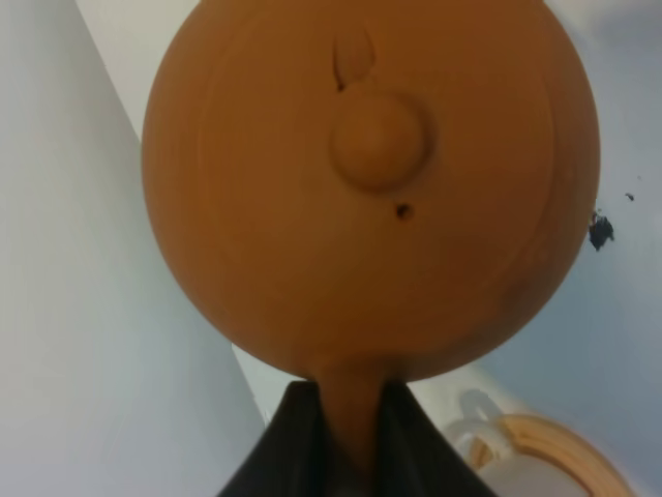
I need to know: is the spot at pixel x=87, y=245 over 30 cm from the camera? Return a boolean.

true

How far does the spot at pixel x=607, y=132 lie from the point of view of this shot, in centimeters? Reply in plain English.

It's roughly 18.4 cm from the lens.

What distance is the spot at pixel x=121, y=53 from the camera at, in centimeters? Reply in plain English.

37.9 cm from the camera.

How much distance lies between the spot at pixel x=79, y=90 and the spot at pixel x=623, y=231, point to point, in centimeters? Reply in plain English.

Around 36.2 cm.

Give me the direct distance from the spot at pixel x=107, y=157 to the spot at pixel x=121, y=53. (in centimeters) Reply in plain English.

I get 8.7 cm.

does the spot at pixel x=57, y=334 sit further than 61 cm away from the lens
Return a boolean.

false

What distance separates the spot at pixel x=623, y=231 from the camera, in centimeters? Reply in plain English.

Estimated at 18.9 cm.

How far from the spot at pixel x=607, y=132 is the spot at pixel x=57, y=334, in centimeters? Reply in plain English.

Straight line: 36.3 cm.

